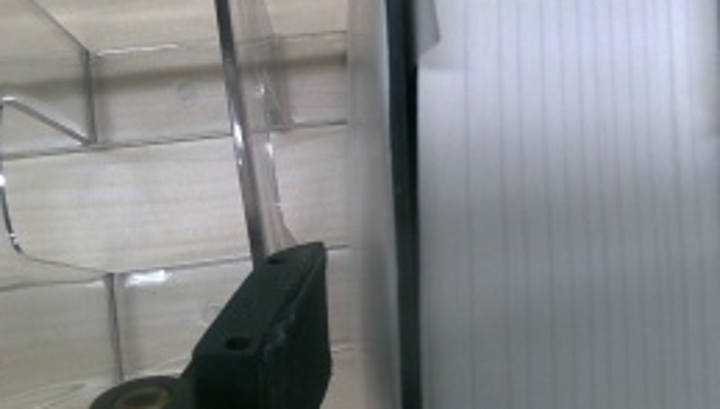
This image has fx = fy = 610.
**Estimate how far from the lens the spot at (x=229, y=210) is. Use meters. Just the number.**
0.269

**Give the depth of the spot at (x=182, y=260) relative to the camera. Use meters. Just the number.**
0.266

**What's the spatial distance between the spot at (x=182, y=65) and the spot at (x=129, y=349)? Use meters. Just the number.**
0.124

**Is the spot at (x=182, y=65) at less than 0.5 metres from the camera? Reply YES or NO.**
YES.

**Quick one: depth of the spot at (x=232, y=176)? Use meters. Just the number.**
0.271

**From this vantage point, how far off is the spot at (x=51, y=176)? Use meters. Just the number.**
0.268

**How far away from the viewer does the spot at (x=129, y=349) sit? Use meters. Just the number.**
0.260

